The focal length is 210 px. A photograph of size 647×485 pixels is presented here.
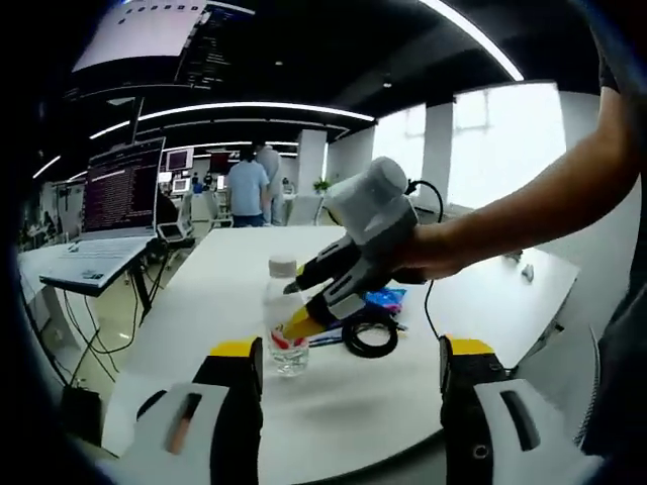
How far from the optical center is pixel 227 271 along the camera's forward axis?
1.904 ft

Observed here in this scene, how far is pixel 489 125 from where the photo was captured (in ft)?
6.556

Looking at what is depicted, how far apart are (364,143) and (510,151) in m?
3.844

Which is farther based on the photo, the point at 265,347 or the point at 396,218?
the point at 265,347

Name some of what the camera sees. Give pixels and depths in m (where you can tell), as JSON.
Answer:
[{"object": "blue packet", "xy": [385, 297], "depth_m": 0.449}, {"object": "white counter", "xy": [475, 293], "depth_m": 0.551}, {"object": "clear bottle", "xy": [282, 302]}, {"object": "black cable coil", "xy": [370, 334]}]

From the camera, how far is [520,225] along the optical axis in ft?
0.529

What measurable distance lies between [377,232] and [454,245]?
0.081 meters

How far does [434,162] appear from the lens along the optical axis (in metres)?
3.041

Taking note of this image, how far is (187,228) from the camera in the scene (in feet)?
7.379

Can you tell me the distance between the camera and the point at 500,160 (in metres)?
1.988

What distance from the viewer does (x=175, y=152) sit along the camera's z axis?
93.34 inches

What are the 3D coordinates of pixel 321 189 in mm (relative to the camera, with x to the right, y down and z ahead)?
(-410, -1134, 3955)

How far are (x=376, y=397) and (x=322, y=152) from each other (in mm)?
6238

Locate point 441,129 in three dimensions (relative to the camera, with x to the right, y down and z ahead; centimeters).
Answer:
(156.5, -191.0, 278.6)

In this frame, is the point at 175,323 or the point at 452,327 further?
the point at 452,327

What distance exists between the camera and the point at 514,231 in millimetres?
166

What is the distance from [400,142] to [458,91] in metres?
1.711

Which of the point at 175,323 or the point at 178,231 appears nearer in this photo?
the point at 175,323
